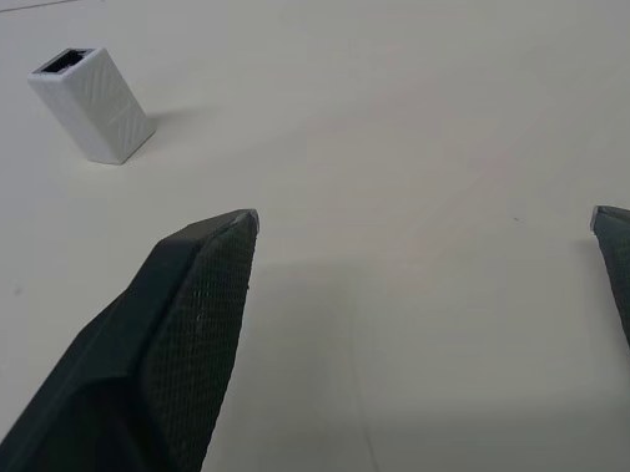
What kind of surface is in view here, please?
It is a smooth, plain, off-white surface, probably a tabletop.
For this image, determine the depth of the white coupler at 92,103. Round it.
Estimated at 0.16 meters.
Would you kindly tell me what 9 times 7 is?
9 times 7 is 63.
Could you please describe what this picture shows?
A small white rectangular block with a dark opening in its end is on a pale, smooth surface, with the dark, textured fingers of a gripper in the foreground.
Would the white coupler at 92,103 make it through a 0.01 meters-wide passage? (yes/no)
no
